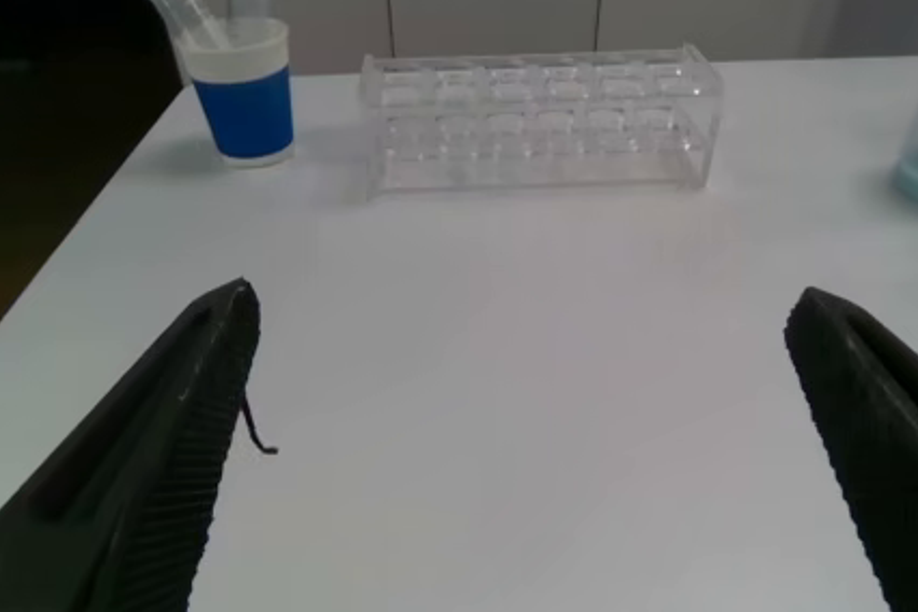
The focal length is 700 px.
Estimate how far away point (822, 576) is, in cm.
26.2
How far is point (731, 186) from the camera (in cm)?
48.5
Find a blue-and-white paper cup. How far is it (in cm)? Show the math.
Position in the image: (238, 74)
Opposite edges: (232, 21), (240, 165)
Span in pixels = √((240 - 232)² + (165 - 21)²) = 144 px
Real span ≈ 10.6 cm
Distance = focal length · real span / span in pixels = 700 · 10.6 / 144 = 51.5 cm
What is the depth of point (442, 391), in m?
0.34
